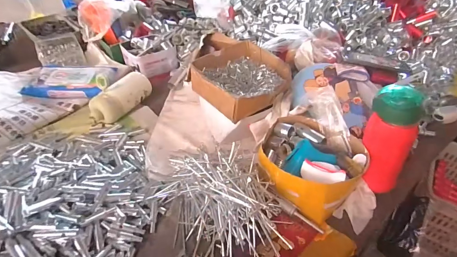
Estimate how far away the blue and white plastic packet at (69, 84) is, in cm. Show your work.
Endpoints: (30, 82), (114, 82)
Real size ≈ 20.6 cm
Apparent size = 114 - 30 = 84 px
Focal length ≈ 280 px
Depth = focal length * real size / apparent size = 280 * 20.6 / 84 = 68.7 cm
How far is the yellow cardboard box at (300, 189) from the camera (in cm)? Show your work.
Endpoints: (272, 126), (351, 193)
Real size ≈ 18.6 cm
Apparent size = sqrt((351 - 272)^2 + (193 - 126)^2) = 104 px
Depth = focal length * real size / apparent size = 280 * 18.6 / 104 = 50.1 cm
